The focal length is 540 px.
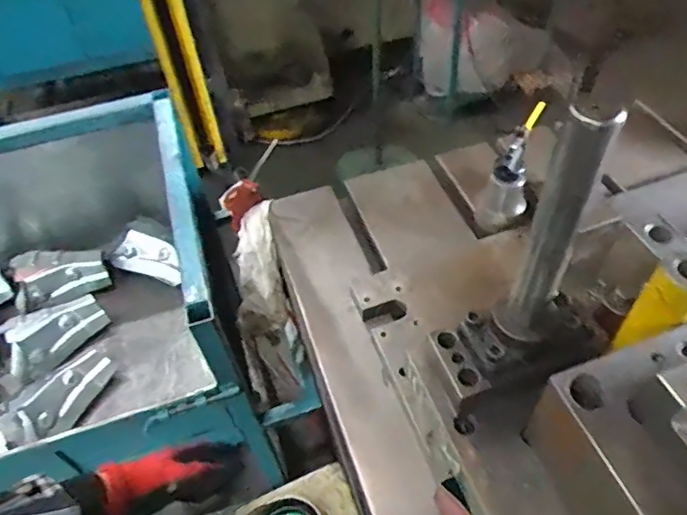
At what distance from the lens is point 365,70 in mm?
2758

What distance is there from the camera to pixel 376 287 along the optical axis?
28.66 inches

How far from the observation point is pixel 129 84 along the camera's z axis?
221.5 centimetres

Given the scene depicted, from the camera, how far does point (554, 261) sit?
0.401 meters

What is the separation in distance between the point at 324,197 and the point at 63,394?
0.701m

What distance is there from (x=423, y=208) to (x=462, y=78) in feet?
6.261

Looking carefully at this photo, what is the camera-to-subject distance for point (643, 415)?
382mm

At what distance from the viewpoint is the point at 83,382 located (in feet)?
3.727

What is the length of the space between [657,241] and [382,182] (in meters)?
0.444

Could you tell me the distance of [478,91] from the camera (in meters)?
2.660

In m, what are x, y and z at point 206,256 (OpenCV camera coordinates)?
(-0.321, -0.003, 1.259)

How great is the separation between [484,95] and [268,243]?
218.2cm

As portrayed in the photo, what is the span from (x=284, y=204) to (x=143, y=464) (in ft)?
1.489

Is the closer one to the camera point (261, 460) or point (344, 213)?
point (344, 213)

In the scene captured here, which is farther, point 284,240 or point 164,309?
point 164,309

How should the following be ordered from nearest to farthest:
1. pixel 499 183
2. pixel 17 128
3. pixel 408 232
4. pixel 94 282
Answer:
pixel 499 183 < pixel 408 232 < pixel 17 128 < pixel 94 282

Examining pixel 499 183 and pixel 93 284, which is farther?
pixel 93 284

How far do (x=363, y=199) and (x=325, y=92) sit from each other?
2.043m

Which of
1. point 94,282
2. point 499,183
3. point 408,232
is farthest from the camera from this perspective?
point 94,282

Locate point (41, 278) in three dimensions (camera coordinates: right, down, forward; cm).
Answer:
(-69.8, 4.8, 125.1)

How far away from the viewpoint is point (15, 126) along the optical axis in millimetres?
1085

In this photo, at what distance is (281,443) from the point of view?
46.51 inches

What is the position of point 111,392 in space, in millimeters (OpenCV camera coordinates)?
(-493, 286, 1155)
